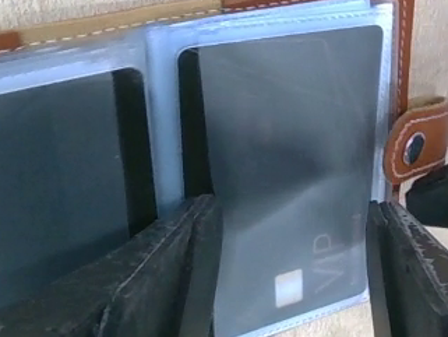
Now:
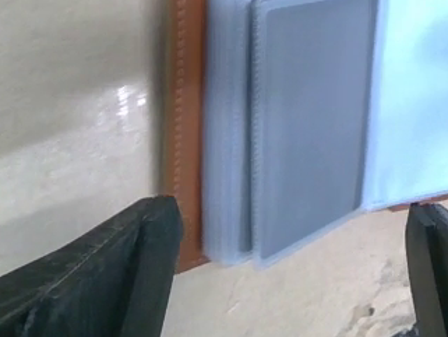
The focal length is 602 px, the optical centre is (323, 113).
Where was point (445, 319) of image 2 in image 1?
on the gripper
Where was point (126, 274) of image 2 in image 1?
on the gripper
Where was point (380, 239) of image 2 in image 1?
out of view
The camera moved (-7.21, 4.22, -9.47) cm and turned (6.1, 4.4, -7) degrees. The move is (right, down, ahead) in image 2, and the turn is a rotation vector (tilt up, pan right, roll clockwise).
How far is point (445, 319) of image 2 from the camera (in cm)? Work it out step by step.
Match in image 1: it moves with the camera, so can't triangulate
Estimated depth ~ 10.8 cm
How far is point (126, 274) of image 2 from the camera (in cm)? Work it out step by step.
Match in image 1: it moves with the camera, so can't triangulate
Estimated depth ~ 10.9 cm
